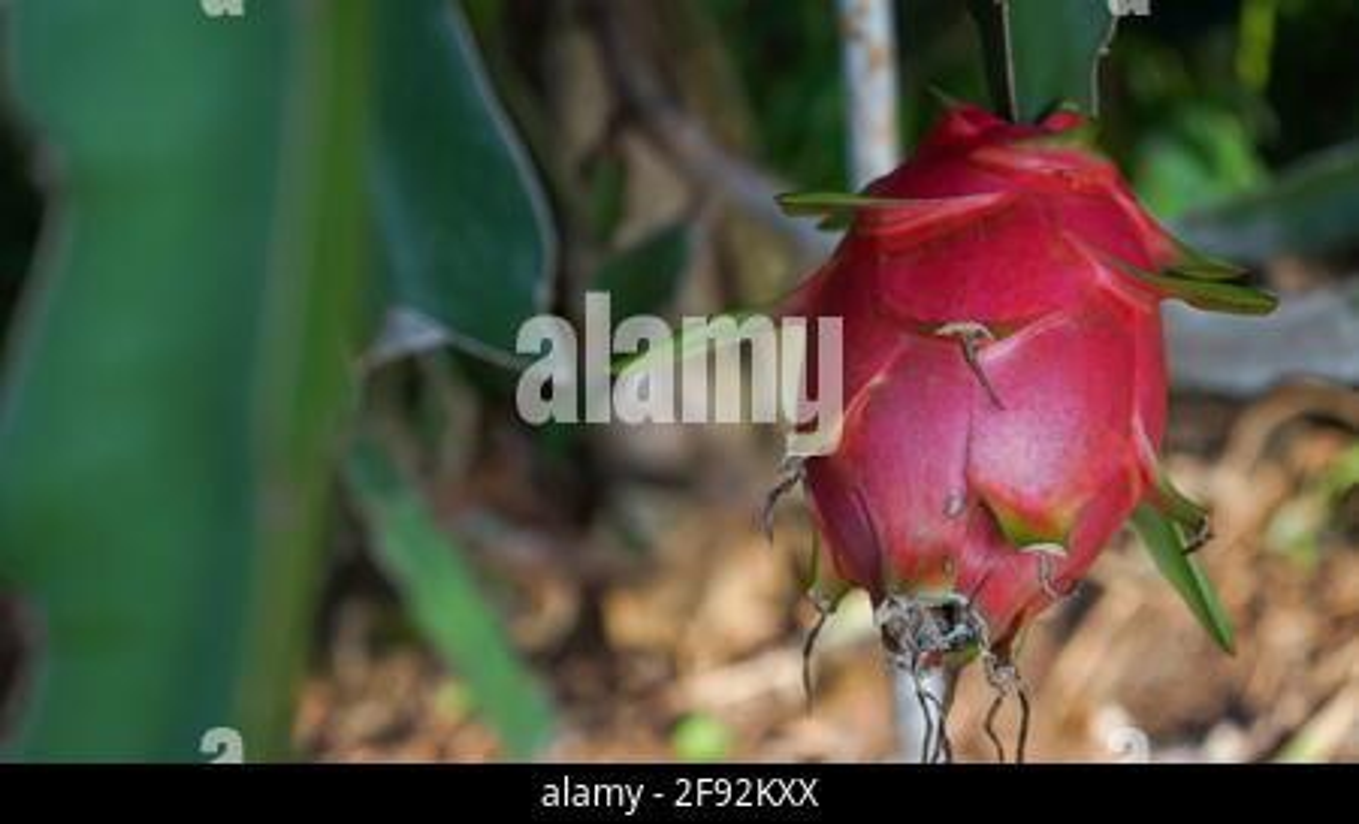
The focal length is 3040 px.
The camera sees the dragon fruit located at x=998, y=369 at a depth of 626 millimetres.
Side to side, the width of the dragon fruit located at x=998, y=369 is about 79 millimetres.
